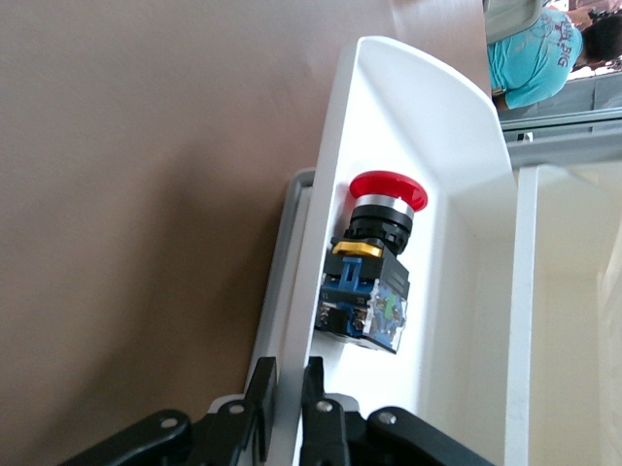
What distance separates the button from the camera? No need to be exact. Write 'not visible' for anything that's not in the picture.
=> 7 inches.
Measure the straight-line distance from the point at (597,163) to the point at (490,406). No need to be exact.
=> 8 inches.
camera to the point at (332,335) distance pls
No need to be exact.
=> 7 inches.
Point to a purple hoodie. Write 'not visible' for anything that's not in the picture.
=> not visible
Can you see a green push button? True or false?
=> False.
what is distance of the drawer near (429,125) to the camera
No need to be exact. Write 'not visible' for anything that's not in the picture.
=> 10 inches.
